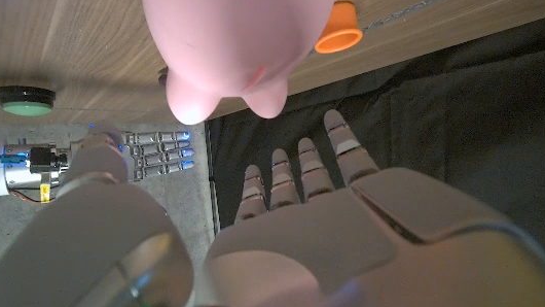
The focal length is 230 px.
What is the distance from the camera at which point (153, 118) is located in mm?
853

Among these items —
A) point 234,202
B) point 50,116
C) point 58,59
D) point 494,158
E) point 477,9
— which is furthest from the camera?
point 234,202

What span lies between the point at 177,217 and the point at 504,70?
110.5cm

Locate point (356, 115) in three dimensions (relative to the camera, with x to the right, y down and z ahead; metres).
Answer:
(0.230, -0.096, 0.669)

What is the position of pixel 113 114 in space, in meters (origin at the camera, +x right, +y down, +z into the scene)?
(-0.521, -0.116, 0.697)

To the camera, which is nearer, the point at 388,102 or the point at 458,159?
the point at 458,159

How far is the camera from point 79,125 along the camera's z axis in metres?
0.769

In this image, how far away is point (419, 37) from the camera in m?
0.454

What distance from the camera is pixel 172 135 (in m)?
0.439

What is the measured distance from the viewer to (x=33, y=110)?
0.408 meters

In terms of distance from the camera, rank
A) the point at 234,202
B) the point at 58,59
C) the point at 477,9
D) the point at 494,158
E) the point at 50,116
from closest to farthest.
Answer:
1. the point at 58,59
2. the point at 477,9
3. the point at 494,158
4. the point at 50,116
5. the point at 234,202

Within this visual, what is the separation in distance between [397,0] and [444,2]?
0.078m

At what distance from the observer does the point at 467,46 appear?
0.526 m

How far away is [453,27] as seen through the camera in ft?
1.431

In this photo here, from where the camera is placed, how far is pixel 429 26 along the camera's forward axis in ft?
1.361

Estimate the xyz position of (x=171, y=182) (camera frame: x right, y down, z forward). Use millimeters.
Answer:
(-463, 122, 995)

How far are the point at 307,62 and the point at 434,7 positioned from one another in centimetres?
20.9

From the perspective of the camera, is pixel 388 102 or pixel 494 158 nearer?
pixel 494 158

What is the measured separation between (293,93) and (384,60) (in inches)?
10.61

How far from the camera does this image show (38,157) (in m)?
0.272

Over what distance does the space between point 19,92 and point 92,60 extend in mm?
187

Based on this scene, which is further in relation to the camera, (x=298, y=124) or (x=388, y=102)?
(x=298, y=124)

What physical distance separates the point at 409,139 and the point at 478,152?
0.402 feet
